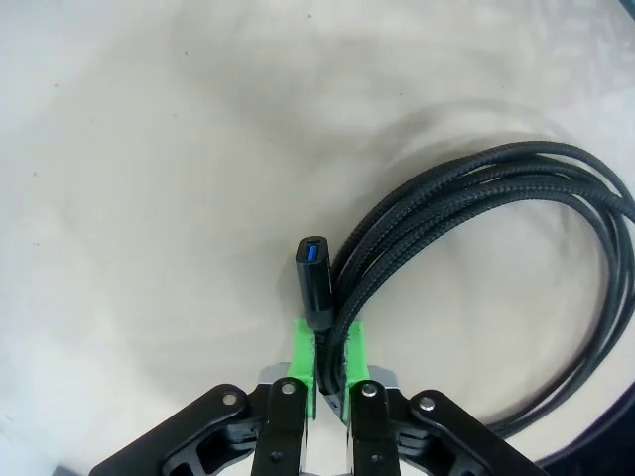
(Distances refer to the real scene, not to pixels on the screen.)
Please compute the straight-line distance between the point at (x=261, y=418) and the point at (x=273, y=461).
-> 1.9cm.
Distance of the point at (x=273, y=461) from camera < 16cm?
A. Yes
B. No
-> A. Yes
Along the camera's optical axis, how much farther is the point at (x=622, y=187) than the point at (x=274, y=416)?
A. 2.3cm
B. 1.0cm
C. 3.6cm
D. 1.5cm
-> C. 3.6cm
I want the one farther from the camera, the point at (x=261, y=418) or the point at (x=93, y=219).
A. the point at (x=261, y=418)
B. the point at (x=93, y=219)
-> B. the point at (x=93, y=219)
